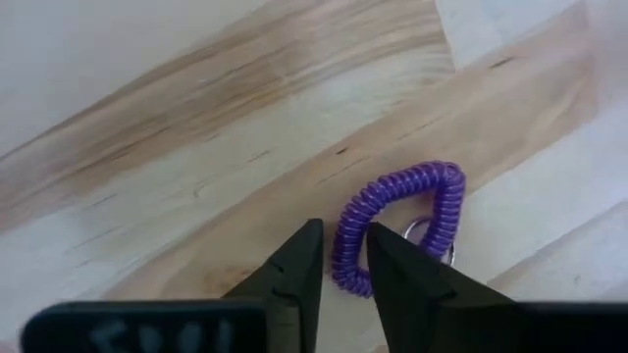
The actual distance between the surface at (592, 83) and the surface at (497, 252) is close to 67mm.
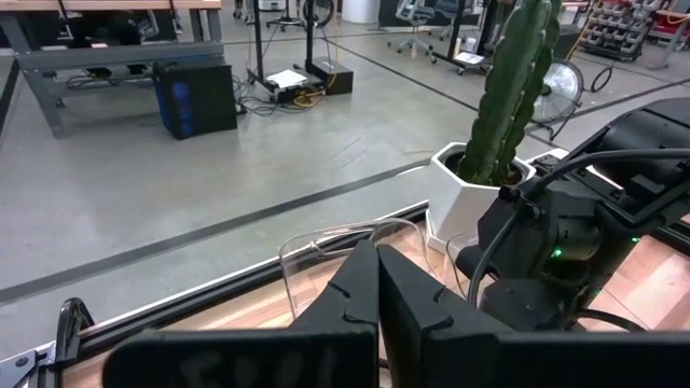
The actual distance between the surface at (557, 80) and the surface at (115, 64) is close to 3429mm.
